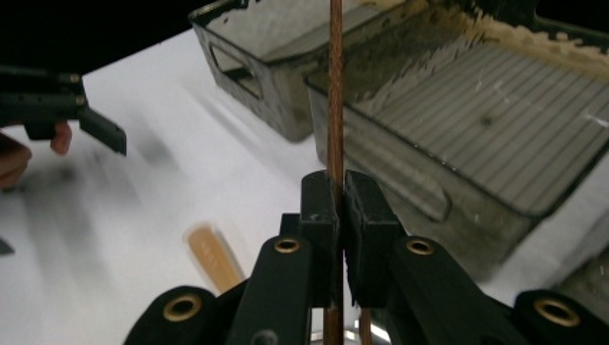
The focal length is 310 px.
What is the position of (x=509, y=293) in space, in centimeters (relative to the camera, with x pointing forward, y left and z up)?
(17.4, -11.5, -6.8)

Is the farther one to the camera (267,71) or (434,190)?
(267,71)

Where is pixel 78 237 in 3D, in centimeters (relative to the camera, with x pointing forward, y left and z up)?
(24.3, 17.7, -5.1)

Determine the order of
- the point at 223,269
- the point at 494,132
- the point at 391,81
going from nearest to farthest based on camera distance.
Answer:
the point at 223,269 → the point at 494,132 → the point at 391,81

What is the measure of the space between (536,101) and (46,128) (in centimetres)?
39.3

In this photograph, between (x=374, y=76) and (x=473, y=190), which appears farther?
(x=374, y=76)

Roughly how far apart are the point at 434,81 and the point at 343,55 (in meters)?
0.12

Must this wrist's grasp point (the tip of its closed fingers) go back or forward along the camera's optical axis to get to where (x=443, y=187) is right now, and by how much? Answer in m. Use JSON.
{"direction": "forward", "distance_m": 0.042}

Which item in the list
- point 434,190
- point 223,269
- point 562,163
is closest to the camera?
point 434,190

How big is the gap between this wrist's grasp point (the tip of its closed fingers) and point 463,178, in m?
0.07

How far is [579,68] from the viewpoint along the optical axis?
287 millimetres

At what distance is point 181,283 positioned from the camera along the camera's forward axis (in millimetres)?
207

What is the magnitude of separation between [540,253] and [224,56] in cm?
28.3

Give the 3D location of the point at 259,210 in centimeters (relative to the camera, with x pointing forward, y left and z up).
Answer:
(23.6, 3.4, -2.9)

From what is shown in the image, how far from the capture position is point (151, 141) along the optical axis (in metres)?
0.31

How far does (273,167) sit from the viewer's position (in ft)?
0.86

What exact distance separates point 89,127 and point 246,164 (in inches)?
4.82

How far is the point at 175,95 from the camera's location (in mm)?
353

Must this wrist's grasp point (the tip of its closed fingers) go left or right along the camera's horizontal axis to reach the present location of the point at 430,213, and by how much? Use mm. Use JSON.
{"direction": "right", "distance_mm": 63}

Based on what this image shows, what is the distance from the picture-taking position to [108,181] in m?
0.28

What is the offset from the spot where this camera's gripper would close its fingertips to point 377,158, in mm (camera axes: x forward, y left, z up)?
(75, -35, 15)

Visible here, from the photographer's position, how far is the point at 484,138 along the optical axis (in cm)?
25.0

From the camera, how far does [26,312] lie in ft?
0.69

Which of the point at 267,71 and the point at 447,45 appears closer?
the point at 267,71

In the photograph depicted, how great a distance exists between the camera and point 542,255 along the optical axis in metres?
0.18

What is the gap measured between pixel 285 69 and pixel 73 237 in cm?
20.9

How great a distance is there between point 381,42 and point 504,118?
0.12 meters
